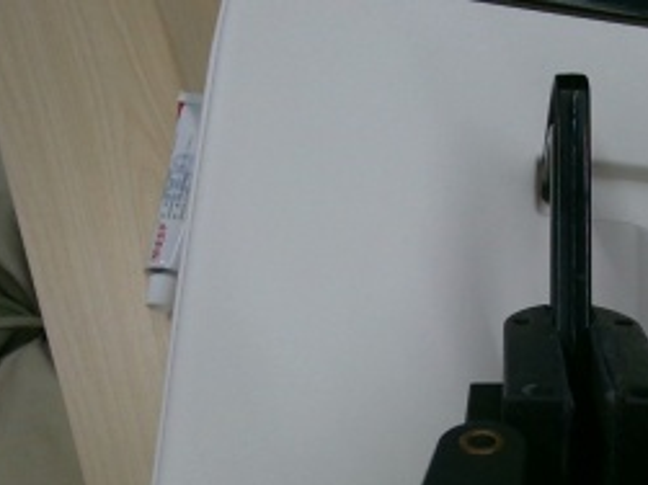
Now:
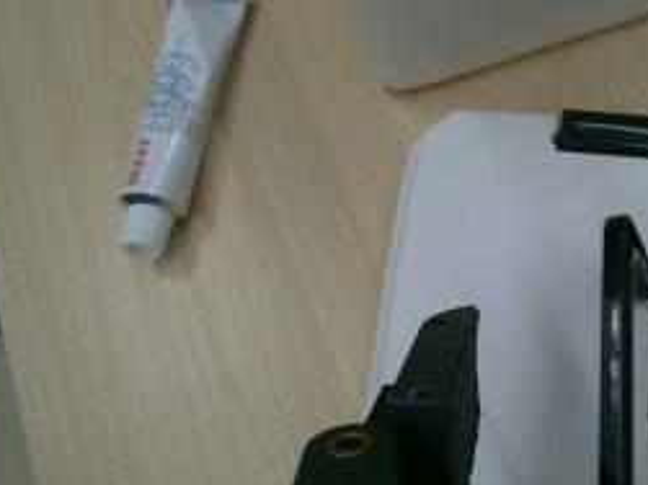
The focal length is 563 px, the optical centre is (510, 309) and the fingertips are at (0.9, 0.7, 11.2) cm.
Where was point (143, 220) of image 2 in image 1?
[161, 286]
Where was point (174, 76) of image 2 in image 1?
[184, 174]
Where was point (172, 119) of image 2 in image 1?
[182, 209]
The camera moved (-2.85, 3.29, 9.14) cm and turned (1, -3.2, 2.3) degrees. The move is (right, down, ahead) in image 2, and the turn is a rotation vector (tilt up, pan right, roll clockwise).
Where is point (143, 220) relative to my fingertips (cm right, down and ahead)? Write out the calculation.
In image 1: (161, 286)
Lens distortion: small
Corrected for the turn = (161, 286) rotated by (-1, 3.2, -2.3) degrees = (203, 309)
Disparity in y = 309 - 220 = 89 px
Pixels from centre = 309 - 309 = 0 px
Depth = (focal length * move down - pixels from centre * move ahead) / disparity = (563 * 3.29 - 0 * 9.14) / 89 = (1852.27 - 0) / 89 = 1852.27 / 89 = 20.8 cm
Right of the camera = (x - centre x) * depth / focal length = (143 - 510) * 20.8 / 563 = -13.6 cm
Down from the camera = (y - centre y) * depth / focal length = (220 - 309) * 20.8 / 563 = -3.3 cm
From the fingertips = (right, down, depth) - fingertips = (-13.6, -3.3, 20.8) - (0.9, 0.7, 11.2) = (-14.5, -4.0, 9.6) cm
Would closing now pinch that exact spot? no
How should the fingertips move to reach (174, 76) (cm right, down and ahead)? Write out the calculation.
In image 1: (184, 174)
Lens distortion: small
Corrected for the turn = (184, 174) rotated by (-1, 3.2, -2.3) degrees = (221, 200)
Disparity in y = 200 - 76 = 124 px
Pixels from centre = 200 - 309 = -109 px
Depth = (focal length * move down - pixels from centre * move ahead) / disparity = (563 * 3.29 - (-109) * 9.14) / 124 = (1852.27 - (-996.26)) / 124 = 2848.53 / 124 = 23.0 cm
Right of the camera ~ -13.9 cm
Down from the camera ~ -9.6 cm
From the fingertips = (right, down, depth) - fingertips = (-13.9, -9.6, 23.0) - (0.9, 0.7, 11.2) = (-14.8, -10.3, 11.8) cm
Would closing now pinch that exact spot? no
